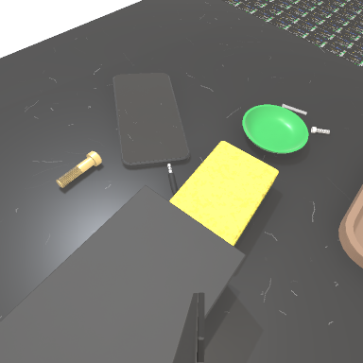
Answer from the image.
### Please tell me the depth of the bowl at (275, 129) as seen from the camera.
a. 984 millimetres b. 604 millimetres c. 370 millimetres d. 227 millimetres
c

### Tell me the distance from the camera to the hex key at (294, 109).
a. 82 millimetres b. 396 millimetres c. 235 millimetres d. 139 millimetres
b

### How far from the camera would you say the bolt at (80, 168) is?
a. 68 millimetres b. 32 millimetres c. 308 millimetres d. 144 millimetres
c

